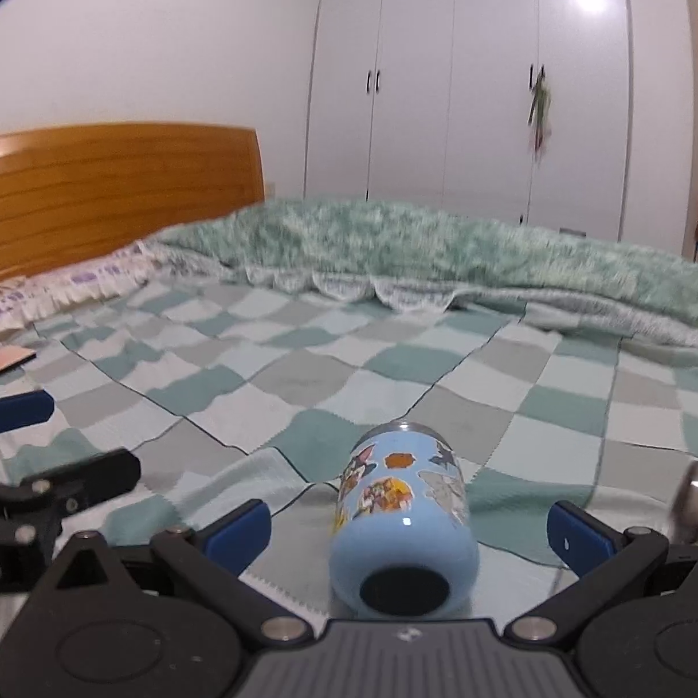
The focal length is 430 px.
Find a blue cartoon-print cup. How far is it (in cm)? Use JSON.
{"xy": [404, 554], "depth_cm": 19.3}
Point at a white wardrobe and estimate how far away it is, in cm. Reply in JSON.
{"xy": [420, 83], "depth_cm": 169.3}
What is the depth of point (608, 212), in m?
1.616
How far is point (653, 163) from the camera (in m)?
1.427
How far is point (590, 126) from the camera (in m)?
1.480
